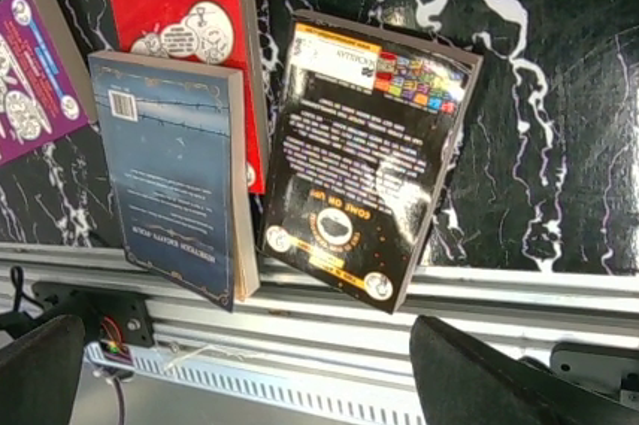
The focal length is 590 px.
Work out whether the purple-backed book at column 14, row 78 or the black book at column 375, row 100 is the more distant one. the purple-backed book
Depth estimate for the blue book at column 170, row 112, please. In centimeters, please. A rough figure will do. 46 cm
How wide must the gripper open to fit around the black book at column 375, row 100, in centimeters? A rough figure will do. 13 cm
